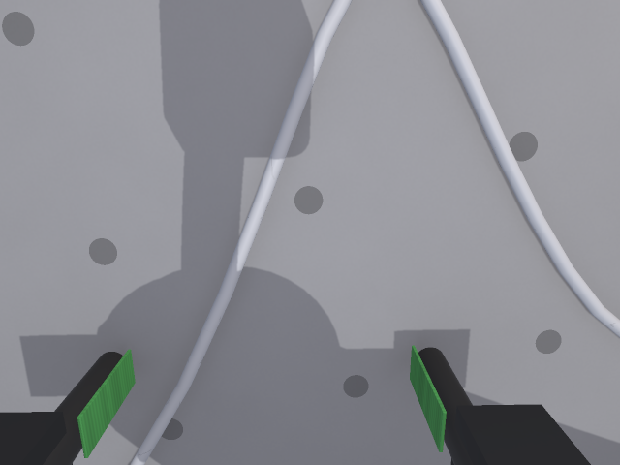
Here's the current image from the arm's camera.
Of the two, the surface at (149, 48) and the surface at (608, 339), which is closest to the camera?
[A] the surface at (149, 48)
[B] the surface at (608, 339)
[A] the surface at (149, 48)
If I drew a straight line from the surface at (198, 75) to the surface at (149, 48), how long would it be?
13 mm
Measure the straight-line distance from the surface at (146, 73) to the surface at (165, 353).
[A] 79 mm
[B] 329 mm
[C] 161 mm
[A] 79 mm
Let me know the depth of the surface at (165, 353).
[A] 179 mm
[B] 127 mm
[B] 127 mm
Report the depth value at the surface at (157, 35).
[A] 29 mm
[B] 107 mm
[C] 205 mm
[D] 55 mm
[B] 107 mm
How far from the camera would you say the surface at (198, 75) is?
[A] 195 mm
[B] 109 mm
[B] 109 mm
How far back from the lens is the surface at (87, 307)?
[A] 839 mm
[B] 123 mm
[C] 443 mm
[D] 233 mm
[B] 123 mm
What depth would a depth sensor at the camera report for the surface at (146, 73)?
[A] 39 mm
[B] 65 mm
[C] 109 mm
[C] 109 mm
